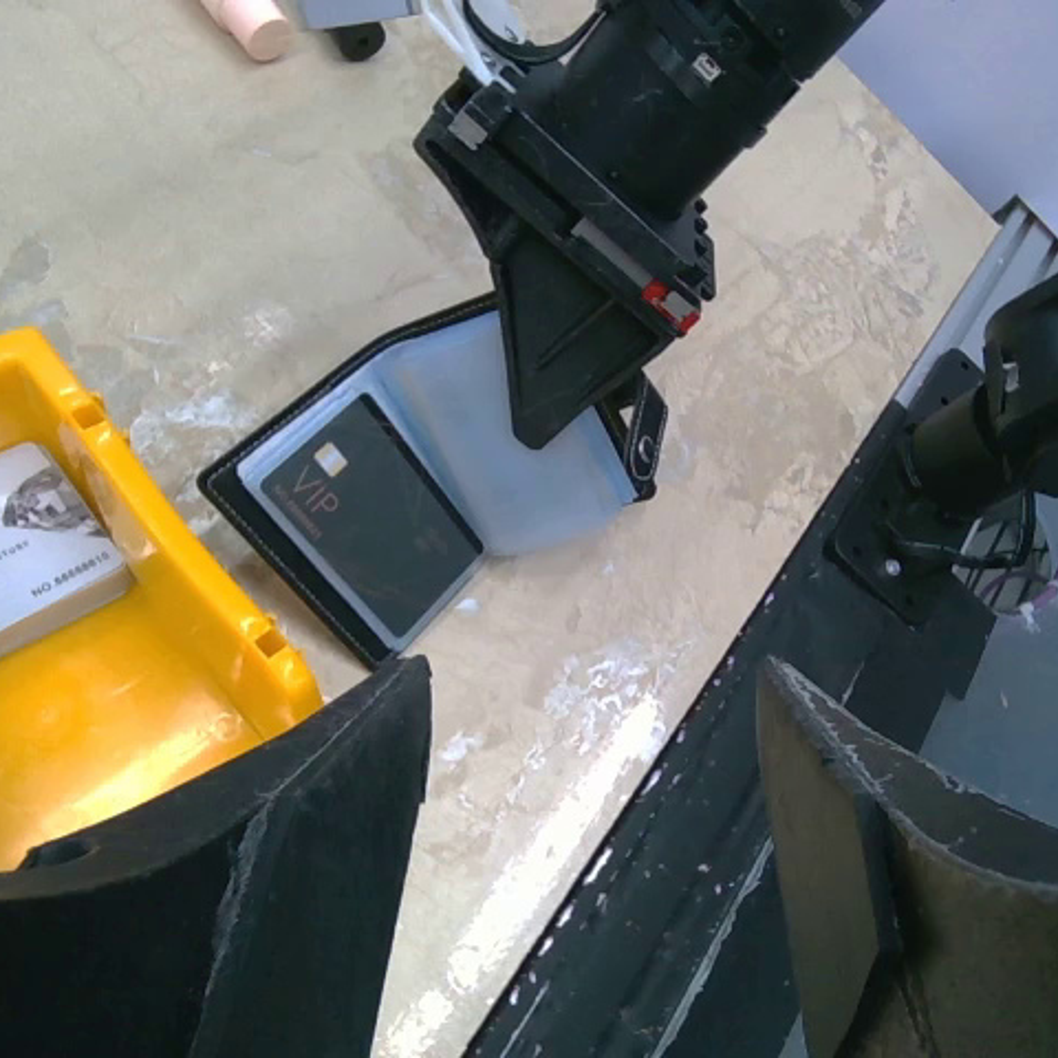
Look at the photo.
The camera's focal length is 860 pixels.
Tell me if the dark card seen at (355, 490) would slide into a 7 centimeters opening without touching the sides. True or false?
true
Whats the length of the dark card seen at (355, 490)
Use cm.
Looks like 8.3 centimeters.
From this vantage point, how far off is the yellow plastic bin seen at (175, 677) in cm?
It's about 30.9 centimeters away.
